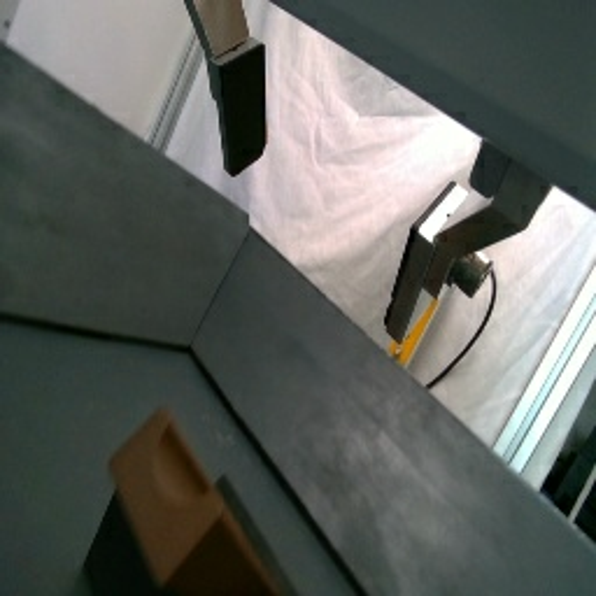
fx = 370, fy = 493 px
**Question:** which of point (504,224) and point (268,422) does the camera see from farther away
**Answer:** point (268,422)

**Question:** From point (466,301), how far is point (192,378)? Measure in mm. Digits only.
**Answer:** 417

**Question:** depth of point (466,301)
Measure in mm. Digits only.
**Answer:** 562

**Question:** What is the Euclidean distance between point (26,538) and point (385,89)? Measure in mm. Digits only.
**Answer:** 712

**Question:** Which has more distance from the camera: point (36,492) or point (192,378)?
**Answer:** point (192,378)

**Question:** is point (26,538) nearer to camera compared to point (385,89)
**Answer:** Yes.

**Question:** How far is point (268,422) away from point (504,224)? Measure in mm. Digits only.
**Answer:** 387

